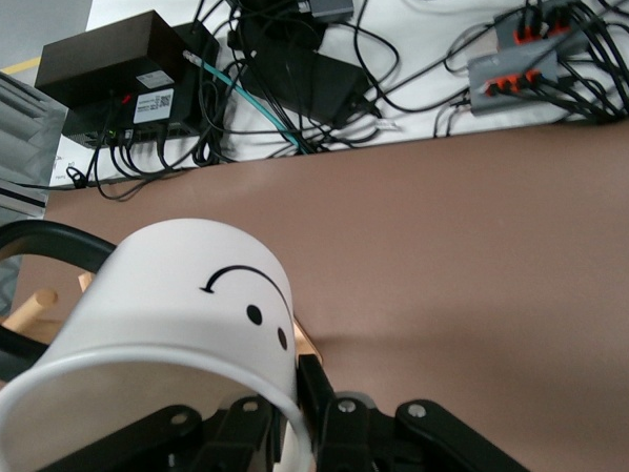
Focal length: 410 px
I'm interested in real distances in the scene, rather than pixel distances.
Could you work out the distance between pixel <573, 366> and pixel <306, 355>?
=> approx. 14.1 inches
Depth of pixel <79, 73> from the viewer?
=> approx. 24.4 inches
Depth reading at pixel <573, 366>?
=> approx. 15.4 inches
How far is pixel <626, 207> located from pixel <79, 73>?
=> approx. 29.2 inches
From where the camera is, is pixel <75, 402> the more distant one compared to pixel <183, 448>? Yes or no?
=> yes
How far does the camera sit from pixel <306, 355>?
=> approx. 6.2 inches
Report the depth value at pixel <612, 83>.
=> approx. 17.4 inches
